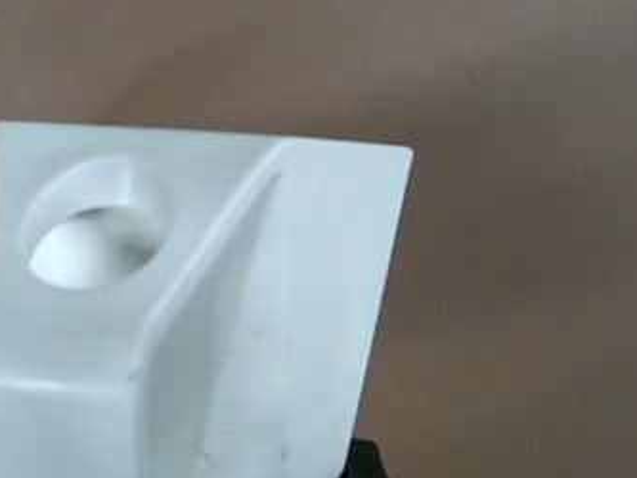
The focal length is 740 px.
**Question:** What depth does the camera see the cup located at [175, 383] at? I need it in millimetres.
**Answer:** 103 mm

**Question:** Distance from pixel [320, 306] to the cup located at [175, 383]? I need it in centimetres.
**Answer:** 3.6 cm

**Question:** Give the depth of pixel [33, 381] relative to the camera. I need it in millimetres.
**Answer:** 87 mm

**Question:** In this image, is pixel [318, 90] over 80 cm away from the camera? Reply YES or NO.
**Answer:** NO

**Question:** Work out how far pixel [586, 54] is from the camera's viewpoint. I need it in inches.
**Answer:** 15.9 in

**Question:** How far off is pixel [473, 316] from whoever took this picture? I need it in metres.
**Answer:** 0.411 m

